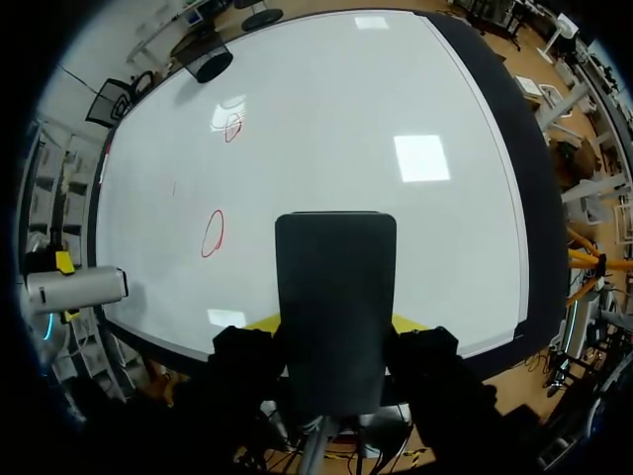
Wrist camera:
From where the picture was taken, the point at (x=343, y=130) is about 20.3 centimetres away.
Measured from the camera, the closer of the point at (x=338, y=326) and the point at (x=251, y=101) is the point at (x=338, y=326).
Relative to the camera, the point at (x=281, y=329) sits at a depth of 8.7 centimetres.
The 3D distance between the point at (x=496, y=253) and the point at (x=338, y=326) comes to 19.9 centimetres.
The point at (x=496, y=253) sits 17.2 centimetres from the camera.
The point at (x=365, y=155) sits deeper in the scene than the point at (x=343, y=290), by 11.9 centimetres.
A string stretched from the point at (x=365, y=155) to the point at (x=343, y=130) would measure 3.9 centimetres.
